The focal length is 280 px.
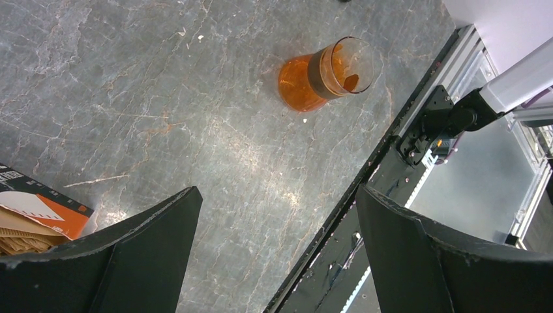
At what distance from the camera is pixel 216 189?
1.344ft

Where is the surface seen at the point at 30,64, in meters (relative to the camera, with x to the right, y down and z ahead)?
(-0.278, -0.103, 0.310)

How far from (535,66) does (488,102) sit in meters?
0.076

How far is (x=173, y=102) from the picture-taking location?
1.246ft

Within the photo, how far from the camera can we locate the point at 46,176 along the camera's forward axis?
1.045 feet

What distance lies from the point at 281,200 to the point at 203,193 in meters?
0.126

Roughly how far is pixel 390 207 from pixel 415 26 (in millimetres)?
622

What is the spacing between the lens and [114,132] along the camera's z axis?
349 millimetres

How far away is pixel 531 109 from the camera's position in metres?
0.769

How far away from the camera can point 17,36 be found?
1.001 ft

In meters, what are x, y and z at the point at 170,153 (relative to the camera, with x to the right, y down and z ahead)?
(-0.149, -0.005, 0.379)

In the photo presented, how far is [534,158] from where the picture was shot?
851 millimetres

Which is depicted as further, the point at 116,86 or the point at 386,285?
the point at 116,86

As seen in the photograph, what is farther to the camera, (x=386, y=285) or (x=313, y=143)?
(x=313, y=143)

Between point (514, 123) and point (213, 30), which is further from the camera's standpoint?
point (514, 123)

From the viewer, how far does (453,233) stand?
3.40 inches

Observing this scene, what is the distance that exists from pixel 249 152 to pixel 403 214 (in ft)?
1.132
